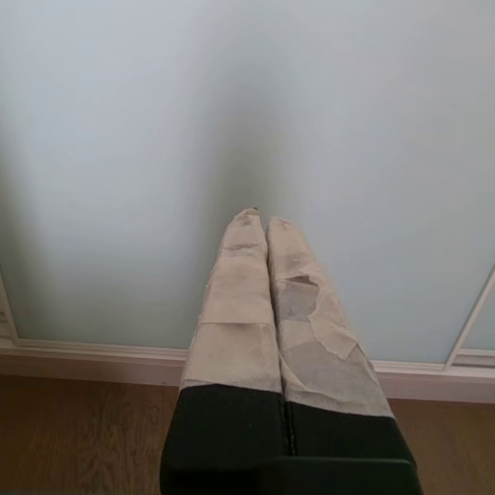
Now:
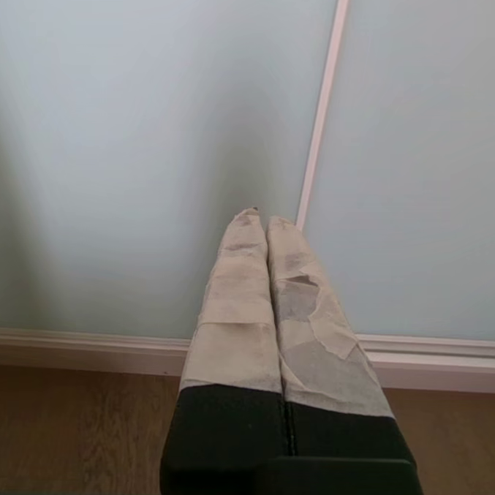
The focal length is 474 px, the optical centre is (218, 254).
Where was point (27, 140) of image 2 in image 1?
[22, 145]
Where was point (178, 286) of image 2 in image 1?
[178, 294]
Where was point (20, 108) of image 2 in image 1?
[15, 112]
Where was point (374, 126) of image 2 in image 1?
[380, 131]
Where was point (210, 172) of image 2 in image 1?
[210, 178]
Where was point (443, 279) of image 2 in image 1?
[450, 288]
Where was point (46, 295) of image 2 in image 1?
[42, 304]
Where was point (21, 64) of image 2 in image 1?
[16, 67]
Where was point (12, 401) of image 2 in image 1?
[7, 412]
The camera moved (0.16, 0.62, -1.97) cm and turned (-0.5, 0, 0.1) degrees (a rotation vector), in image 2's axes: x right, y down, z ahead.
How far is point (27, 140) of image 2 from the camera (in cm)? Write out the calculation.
In image 1: (22, 145)
Lens distortion: small
Corrected for the turn = (22, 145) rotated by (0.5, 0, -0.1) degrees = (21, 141)
Parallax in x = 21 - 27 = -6 px, too small to triangulate
Depth by eye ≈ 65.2 cm
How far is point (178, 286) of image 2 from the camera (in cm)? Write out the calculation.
In image 1: (178, 294)
Lens distortion: small
Corrected for the turn = (178, 294) rotated by (0.5, 0, -0.1) degrees = (178, 290)
Parallax in y = 290 - 286 = 4 px, too small to triangulate
Depth by eye ≈ 79.8 cm
